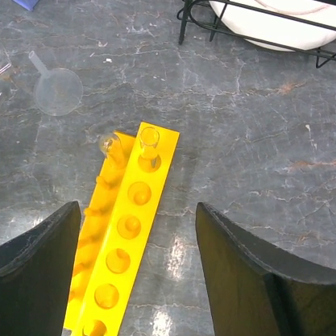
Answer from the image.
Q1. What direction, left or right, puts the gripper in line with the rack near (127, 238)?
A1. Left

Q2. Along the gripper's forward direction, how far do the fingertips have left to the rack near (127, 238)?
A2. 54mm

